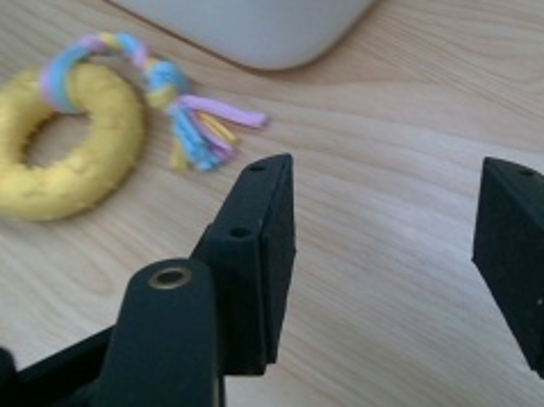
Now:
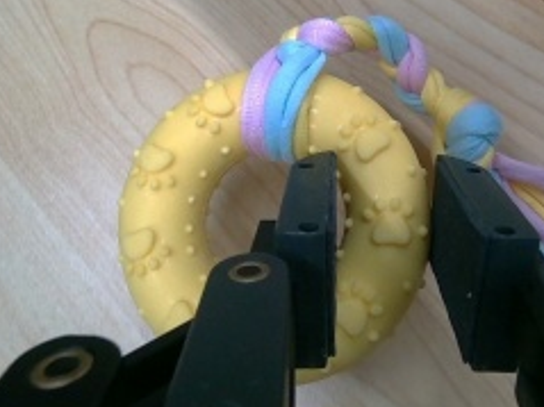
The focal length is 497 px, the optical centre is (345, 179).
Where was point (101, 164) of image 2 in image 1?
out of view
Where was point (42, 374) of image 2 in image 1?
on the gripper
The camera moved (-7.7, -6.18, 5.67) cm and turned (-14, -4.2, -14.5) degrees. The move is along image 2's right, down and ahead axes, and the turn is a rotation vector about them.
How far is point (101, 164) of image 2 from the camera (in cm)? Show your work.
Same point in image 1: out of view, so can't triangulate
Estimated depth: about 14.2 cm
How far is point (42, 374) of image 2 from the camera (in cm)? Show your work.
Same point in image 1: it moves with the camera, so can't triangulate
Estimated depth: about 5.7 cm
